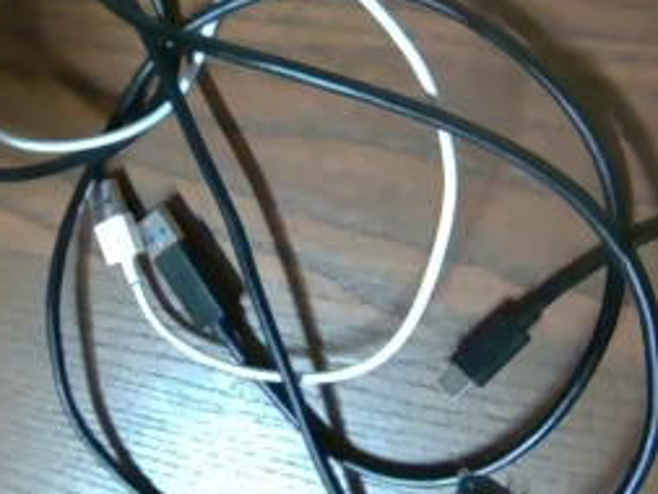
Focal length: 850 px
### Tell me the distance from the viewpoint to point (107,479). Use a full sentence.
The camera's distance to point (107,479) comes out to 283 millimetres.

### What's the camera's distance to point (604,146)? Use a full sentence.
In this image, the depth of point (604,146) is roughly 240 millimetres.

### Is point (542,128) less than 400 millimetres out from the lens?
Yes

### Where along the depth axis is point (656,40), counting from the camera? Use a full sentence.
From the viewpoint of this photo, point (656,40) is 236 millimetres away.

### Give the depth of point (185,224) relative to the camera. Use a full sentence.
Along the camera's viewing axis, point (185,224) is 265 millimetres out.

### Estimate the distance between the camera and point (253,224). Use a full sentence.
The scene depth at point (253,224) is 261 millimetres.

